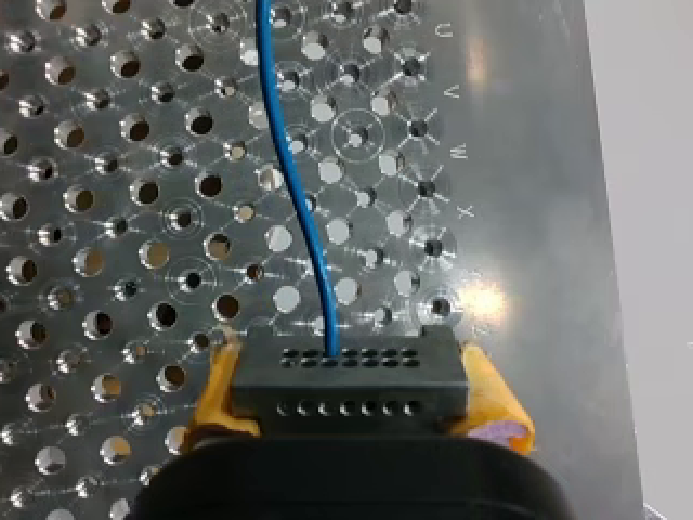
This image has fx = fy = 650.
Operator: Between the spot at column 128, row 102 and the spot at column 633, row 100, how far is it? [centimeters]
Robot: Straight line: 16.9 cm.
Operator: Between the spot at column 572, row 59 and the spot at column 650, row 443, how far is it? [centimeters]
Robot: Straight line: 13.4 cm.
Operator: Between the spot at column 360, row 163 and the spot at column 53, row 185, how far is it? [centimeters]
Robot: Straight line: 9.7 cm.
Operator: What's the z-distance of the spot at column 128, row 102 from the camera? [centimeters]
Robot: 20.6 cm from the camera.
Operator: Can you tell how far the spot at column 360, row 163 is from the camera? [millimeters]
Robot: About 214 mm.
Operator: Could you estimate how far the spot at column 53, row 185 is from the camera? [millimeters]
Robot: 204 mm, roughly.
